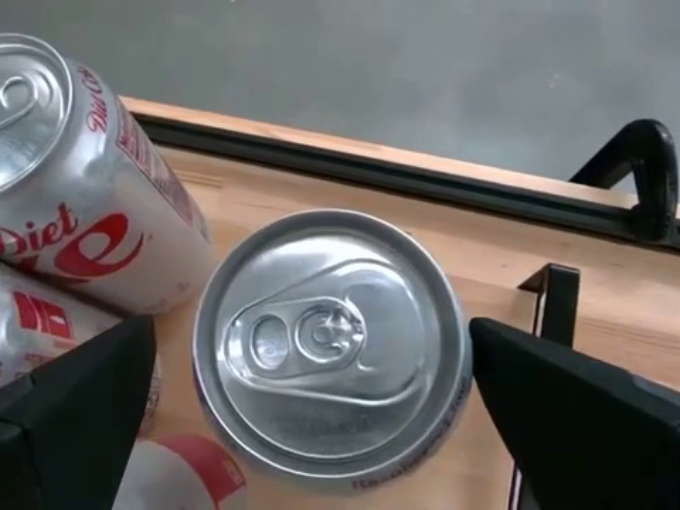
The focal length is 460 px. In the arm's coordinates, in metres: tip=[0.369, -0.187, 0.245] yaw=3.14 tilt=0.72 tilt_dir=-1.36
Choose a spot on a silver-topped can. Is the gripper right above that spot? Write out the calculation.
Silver-topped can: at (327, 347)
Going straight down, the gripper lands at: (323, 334)
Offset right in the picture ≈ 0.001 m
Offset up in the picture ≈ -0.005 m
Picture right, in the arm's axes = (cos(yaw), sin(yaw)) = (cos(3.14), sin(3.14)) = (-1.000, 0.002)
Picture up, in the arm's axes = (-sin(yaw), cos(yaw)) = (-0.002, -1.000)
Move = offset right × picture right + offset up × picture up = 0.001 × (-1.000, 0.002) + (-0.005) × (-0.002, -1.000) = (-0.001, 0.005) m
Goal = tip + move = (0.369, -0.187) + (-0.001, 0.005) = (0.368, -0.182) m
Length of the move = √((-0.001)² + 0.005²) = 0.005 m
Lined up (within 0.02 m)? 0.005 < 0.02, so yes
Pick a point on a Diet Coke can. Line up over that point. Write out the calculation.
Diet Coke can: at (51, 176)
Going straight down, the gripper lands at: (323, 334)
Offset right in the picture ≈ -0.068 m
Offset up in the picture ≈ 0.039 m
Picture right, in the arm's axes = (cos(yaw), sin(yaw)) = (cos(3.14), sin(3.14)) = (-1.000, 0.002)
Picture up, in the arm's axes = (-sin(yaw), cos(yaw)) = (-0.002, -1.000)
Move = offset right × picture right + offset up × picture up = -0.068 × (-1.000, 0.002) + 0.039 × (-0.002, -1.000) = (0.068, -0.039) m
Goal = tip + move = (0.369, -0.187) + (0.068, -0.039) = (0.437, -0.226) m
Length of the move = √(0.068² + (-0.039)²) = 0.078 m
Lined up before the move (within 0.02 m)? 0.078 ≥ 0.02, so no
